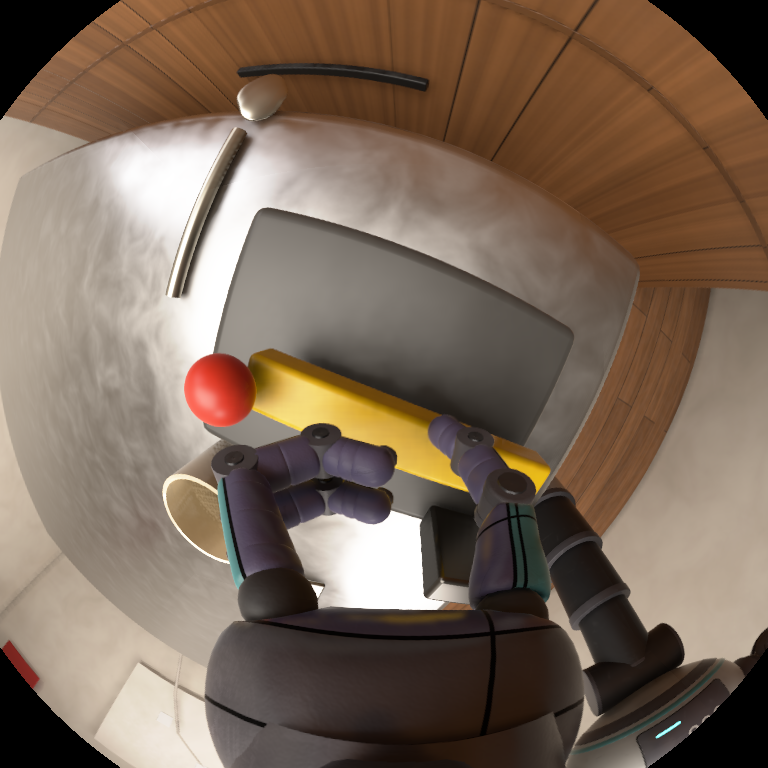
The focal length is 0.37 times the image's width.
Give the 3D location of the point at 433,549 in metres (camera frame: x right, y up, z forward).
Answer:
(0.026, -0.085, 0.126)

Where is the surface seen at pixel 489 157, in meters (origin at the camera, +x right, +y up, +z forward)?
(0.285, 0.611, 0.546)

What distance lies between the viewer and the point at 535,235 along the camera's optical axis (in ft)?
0.560

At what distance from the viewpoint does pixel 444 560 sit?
4.55 inches

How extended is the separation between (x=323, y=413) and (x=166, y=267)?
23.3cm

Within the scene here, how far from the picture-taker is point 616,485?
1.143 m

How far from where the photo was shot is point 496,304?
0.428 feet

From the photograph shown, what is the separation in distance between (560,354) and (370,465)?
12.9 cm

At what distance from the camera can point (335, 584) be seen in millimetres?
270

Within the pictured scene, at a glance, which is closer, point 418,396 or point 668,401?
point 418,396

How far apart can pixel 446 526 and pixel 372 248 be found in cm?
15.4

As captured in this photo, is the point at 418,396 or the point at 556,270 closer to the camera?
the point at 418,396

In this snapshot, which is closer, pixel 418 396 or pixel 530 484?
pixel 530 484

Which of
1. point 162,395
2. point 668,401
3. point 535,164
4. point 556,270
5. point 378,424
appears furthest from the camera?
point 668,401

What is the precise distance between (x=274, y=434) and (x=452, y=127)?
0.777 metres

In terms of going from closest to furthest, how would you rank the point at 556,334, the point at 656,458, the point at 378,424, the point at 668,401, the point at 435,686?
1. the point at 435,686
2. the point at 378,424
3. the point at 556,334
4. the point at 668,401
5. the point at 656,458

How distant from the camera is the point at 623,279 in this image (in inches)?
6.70

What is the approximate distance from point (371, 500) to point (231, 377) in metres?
0.057

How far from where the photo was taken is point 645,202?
0.346 m

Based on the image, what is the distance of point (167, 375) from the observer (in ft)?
0.711

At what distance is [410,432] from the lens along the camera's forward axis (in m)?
0.105

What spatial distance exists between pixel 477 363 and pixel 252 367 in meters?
0.106

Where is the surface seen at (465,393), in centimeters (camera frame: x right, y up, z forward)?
(4.3, -0.5, 14.3)
